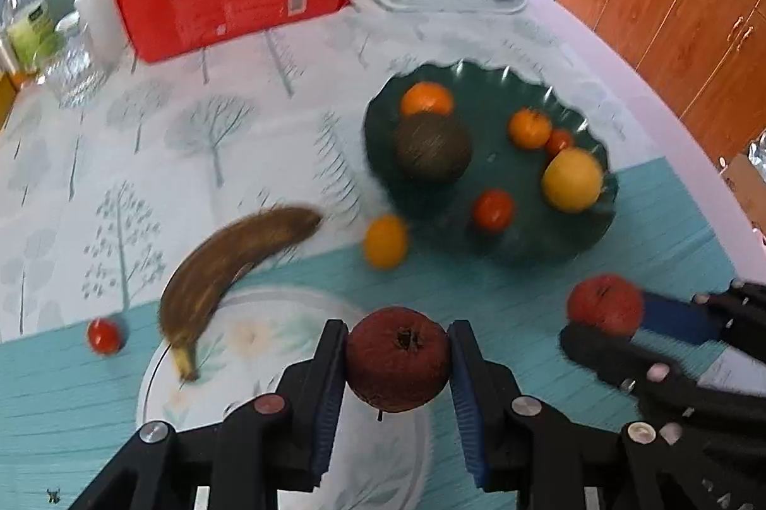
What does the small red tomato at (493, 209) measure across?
31 millimetres
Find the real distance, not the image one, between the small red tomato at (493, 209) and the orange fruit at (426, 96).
116 millimetres
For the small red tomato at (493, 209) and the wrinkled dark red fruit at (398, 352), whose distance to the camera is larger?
the small red tomato
